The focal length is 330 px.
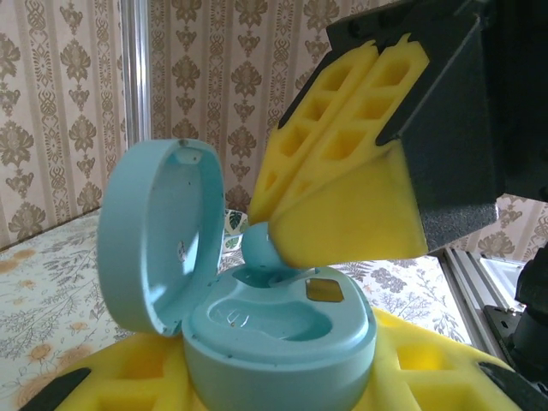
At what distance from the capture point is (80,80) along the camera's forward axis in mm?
632

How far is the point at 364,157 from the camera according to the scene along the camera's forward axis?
74 millimetres

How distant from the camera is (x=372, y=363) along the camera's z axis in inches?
2.39

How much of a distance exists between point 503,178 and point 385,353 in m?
0.078

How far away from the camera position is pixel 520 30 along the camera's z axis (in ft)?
0.288

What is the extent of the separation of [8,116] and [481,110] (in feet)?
2.136

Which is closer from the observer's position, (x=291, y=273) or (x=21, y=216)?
(x=291, y=273)

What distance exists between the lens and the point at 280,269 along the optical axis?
9.1 centimetres

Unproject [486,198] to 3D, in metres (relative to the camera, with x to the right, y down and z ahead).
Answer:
(0.060, -0.002, 0.095)

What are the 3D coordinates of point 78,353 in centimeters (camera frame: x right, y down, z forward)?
(-21.4, 15.9, 35.6)

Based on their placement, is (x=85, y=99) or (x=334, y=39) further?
(x=85, y=99)

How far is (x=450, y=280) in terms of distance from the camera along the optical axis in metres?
0.594

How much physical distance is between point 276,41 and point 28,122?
47.0 centimetres

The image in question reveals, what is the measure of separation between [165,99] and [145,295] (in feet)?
2.606

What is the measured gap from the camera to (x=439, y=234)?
88 mm

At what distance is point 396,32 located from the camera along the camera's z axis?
9.4 cm

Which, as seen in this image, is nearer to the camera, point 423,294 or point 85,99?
point 423,294
